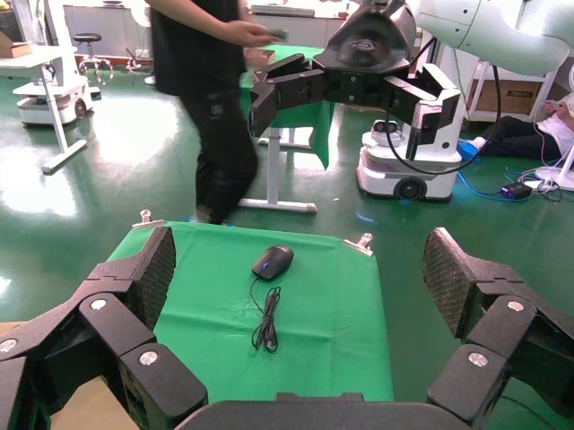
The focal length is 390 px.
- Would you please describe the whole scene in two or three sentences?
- The view looks past the dark jaws of a gripper towards a surface covered in green cloth, where a black mouse lies with its cable bundled up. Behind it, a person in dark clothes stands or walks near another green-covered table, and a white robot arm with a black gripper reaches in from the upper right. The room has a shiny green floor with white wheeled equipment and cables around it.
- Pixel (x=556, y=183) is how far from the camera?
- 8.7 ft, roughly.
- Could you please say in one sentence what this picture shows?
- A black robotic gripper is held over a green-covered surface with a wired computer mouse on it, while a person and other robotic equipment are visible behind.
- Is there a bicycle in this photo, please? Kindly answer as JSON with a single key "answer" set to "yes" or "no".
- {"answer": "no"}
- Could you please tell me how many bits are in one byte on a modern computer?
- There are eight bits in one byte.
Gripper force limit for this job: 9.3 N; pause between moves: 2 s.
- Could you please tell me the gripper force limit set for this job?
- The gripper force limit is 9.3 N.
